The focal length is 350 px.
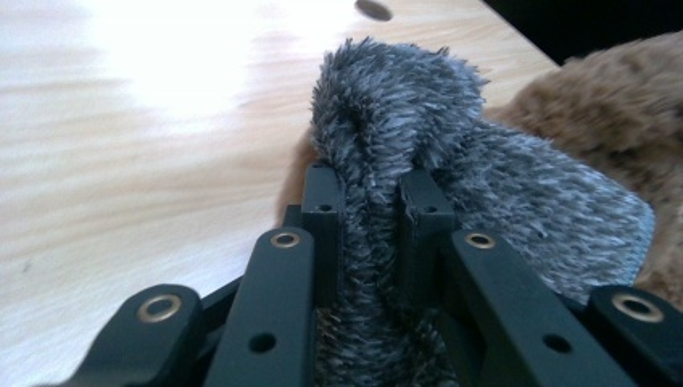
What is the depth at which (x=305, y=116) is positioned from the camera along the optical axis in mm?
285

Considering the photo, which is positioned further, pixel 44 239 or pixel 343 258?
pixel 44 239

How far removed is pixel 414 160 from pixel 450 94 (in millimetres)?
23

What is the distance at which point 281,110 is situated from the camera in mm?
282

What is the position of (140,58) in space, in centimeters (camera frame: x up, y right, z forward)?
(10.4, -15.5, 26.8)

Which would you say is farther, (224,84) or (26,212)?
(224,84)

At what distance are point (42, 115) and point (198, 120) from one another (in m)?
0.09

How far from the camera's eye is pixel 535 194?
10.6 cm

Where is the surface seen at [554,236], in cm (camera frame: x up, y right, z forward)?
(-1.2, 6.3, 10.2)

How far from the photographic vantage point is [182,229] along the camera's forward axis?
0.656 ft

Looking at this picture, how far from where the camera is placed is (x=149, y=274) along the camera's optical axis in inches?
7.10

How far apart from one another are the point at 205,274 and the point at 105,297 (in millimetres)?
46

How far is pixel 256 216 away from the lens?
8.63 inches

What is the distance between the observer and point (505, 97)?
40.6 centimetres

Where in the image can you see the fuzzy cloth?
[450, 186]

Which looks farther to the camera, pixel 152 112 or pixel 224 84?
pixel 224 84

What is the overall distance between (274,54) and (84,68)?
0.15m

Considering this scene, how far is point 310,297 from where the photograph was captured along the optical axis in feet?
0.20
